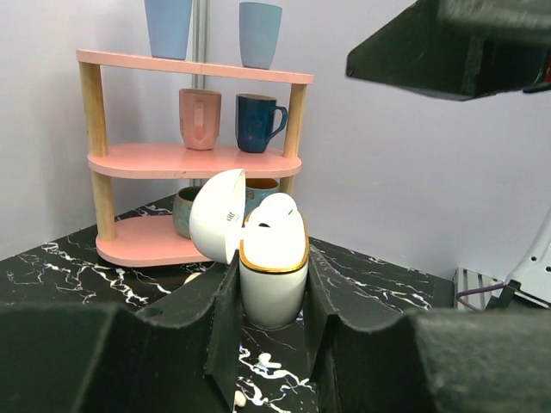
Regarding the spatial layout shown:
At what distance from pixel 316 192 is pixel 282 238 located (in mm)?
739

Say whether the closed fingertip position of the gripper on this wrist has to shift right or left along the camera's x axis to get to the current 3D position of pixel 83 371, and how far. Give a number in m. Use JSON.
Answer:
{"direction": "left", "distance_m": 0.016}

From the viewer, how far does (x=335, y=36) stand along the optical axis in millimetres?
709

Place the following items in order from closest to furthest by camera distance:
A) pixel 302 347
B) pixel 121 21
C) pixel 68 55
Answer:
pixel 302 347, pixel 68 55, pixel 121 21

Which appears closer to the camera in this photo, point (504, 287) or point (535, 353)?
point (535, 353)

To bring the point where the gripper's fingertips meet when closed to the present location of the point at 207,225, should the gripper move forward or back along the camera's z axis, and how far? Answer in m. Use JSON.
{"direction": "back", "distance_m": 0.032}

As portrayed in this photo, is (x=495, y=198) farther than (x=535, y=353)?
Yes

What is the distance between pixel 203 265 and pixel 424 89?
548 millimetres

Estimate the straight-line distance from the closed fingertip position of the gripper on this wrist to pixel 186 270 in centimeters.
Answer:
51.5

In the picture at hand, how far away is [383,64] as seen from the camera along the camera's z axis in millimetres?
174

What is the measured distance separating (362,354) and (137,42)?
82.4 cm

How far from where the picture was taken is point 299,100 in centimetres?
64.5

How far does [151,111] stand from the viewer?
79.5 centimetres

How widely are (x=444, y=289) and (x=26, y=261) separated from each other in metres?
0.80

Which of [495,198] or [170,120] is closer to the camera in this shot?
[495,198]

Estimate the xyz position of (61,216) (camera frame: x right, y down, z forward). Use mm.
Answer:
(-436, 14, 673)

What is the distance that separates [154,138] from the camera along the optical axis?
82.9 centimetres

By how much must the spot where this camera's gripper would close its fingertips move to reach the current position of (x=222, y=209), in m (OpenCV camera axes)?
(-0.017, -0.019, -0.031)

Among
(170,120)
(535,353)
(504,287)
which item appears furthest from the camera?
(170,120)

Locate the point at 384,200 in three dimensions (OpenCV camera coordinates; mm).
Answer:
(250, -22, 779)

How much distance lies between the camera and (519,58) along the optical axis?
162 millimetres

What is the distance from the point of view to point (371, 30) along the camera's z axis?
2.226 feet

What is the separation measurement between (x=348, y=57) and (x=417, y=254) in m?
0.71

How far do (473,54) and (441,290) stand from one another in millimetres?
589

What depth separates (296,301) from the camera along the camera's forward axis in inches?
4.24

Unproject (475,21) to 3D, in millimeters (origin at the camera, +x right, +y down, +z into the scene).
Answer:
(57, -54, 95)

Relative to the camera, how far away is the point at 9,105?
53.6 centimetres
